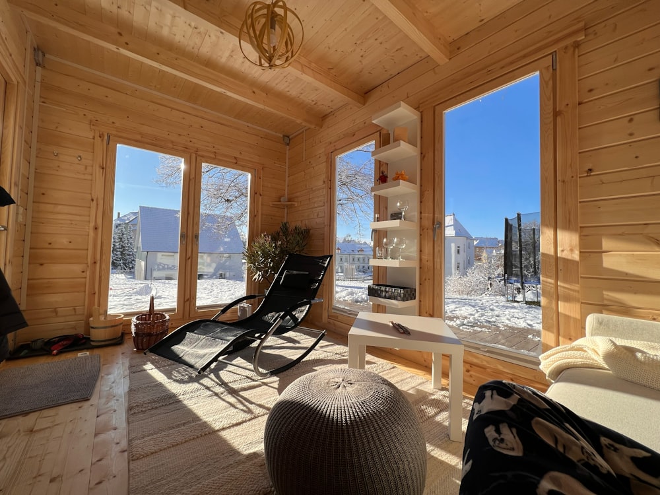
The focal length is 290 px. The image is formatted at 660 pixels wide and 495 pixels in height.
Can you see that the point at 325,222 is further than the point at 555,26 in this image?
Yes

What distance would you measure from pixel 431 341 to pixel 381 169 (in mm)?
2187

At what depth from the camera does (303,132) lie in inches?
177

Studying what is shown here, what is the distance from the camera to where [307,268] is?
10.7 feet

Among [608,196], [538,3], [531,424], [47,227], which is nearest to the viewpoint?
[531,424]

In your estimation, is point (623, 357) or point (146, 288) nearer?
point (623, 357)

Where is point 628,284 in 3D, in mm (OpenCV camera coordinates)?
(1742, 217, 1705)

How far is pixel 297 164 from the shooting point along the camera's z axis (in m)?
4.56

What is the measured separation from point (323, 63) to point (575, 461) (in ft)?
11.5

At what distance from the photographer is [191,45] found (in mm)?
2848

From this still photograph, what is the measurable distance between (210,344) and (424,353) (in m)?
1.83

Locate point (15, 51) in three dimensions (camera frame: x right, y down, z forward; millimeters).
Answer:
(-2546, -1584, 2367)

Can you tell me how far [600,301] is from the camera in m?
1.80

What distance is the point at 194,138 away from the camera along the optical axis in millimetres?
3895

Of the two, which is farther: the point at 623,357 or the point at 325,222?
the point at 325,222

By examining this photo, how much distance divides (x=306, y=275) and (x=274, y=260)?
80 cm

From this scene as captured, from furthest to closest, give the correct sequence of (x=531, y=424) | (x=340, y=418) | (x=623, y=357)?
(x=623, y=357), (x=340, y=418), (x=531, y=424)

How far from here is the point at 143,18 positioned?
2.52 meters

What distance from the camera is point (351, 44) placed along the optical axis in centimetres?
279

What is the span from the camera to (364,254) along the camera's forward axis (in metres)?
3.65

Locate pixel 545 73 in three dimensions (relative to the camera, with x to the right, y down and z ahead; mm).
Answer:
(1547, -1249, 2100)

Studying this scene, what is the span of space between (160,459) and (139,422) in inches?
15.8

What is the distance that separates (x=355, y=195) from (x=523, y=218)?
78.4 inches
